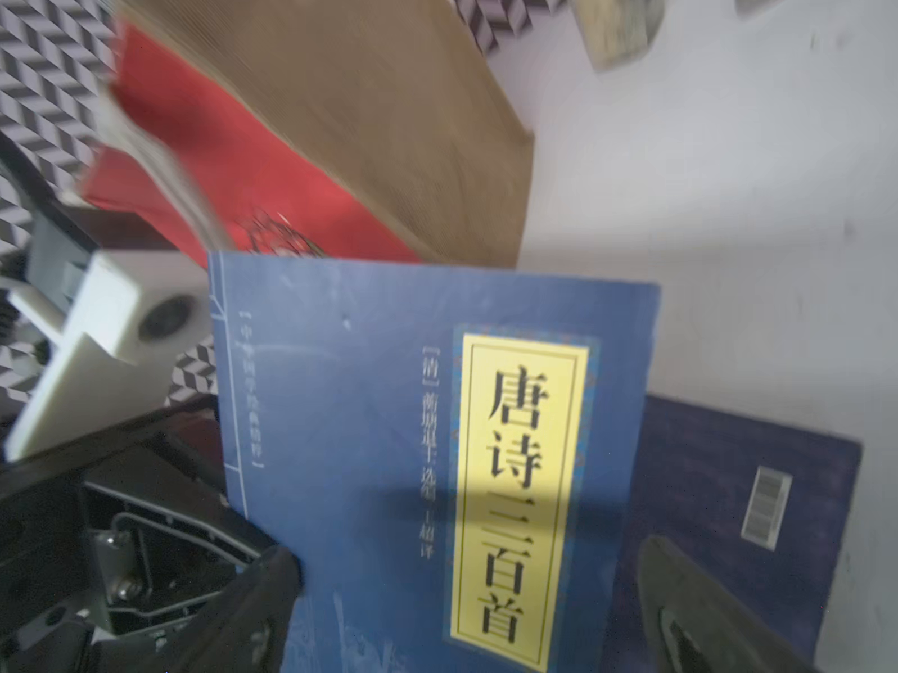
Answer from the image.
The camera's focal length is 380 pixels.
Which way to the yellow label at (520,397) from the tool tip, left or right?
right
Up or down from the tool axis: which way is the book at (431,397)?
up
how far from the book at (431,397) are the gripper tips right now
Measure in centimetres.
4.2cm
